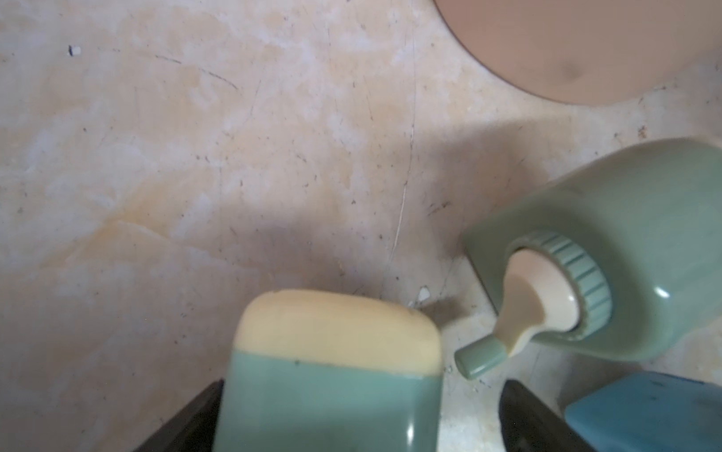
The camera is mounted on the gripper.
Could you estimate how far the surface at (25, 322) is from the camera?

13.3cm

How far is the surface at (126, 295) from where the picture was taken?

14.0cm

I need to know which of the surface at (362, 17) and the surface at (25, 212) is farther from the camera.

the surface at (362, 17)

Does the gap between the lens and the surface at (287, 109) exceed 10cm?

yes

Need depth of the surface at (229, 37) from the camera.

17.5cm

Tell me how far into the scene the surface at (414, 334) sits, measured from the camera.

7.4cm

